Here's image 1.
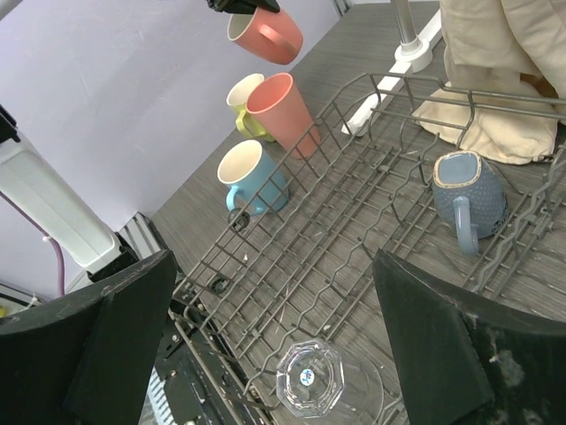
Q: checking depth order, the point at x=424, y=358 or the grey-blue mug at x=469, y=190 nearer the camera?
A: point at x=424, y=358
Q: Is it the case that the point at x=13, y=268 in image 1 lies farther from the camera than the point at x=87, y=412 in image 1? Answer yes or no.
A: yes
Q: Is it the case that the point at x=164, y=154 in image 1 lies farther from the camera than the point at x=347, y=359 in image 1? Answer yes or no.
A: yes
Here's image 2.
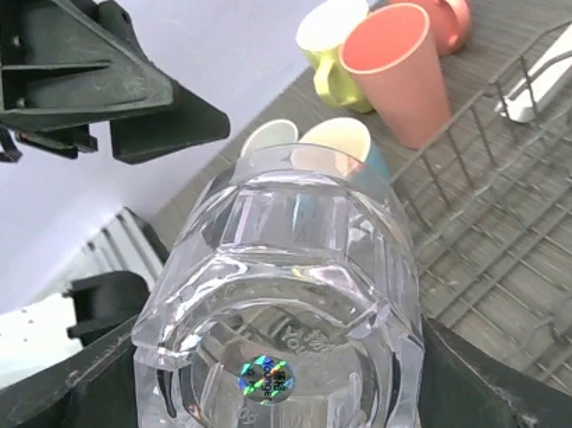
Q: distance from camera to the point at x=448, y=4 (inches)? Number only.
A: 22.5
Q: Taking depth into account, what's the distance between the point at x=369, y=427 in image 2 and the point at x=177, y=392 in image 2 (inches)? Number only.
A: 1.8
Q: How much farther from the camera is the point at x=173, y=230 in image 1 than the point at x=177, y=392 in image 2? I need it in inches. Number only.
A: 23.2
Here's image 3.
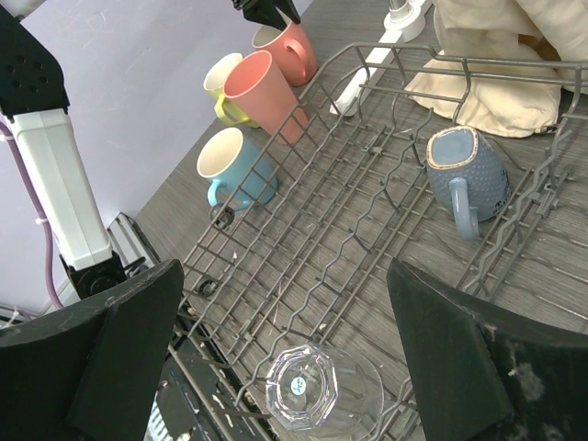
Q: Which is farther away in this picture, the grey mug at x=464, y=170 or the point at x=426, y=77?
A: point at x=426, y=77
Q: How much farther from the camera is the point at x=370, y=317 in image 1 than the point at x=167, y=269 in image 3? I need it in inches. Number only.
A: 10.3
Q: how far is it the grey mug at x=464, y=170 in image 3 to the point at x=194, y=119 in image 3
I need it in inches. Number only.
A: 25.4
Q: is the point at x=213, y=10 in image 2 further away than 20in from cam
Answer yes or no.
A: yes
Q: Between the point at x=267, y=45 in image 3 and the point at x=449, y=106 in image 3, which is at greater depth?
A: point at x=267, y=45 in image 3
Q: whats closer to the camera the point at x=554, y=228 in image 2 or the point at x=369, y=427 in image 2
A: point at x=369, y=427 in image 2
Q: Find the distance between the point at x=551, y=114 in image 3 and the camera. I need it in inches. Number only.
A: 13.8
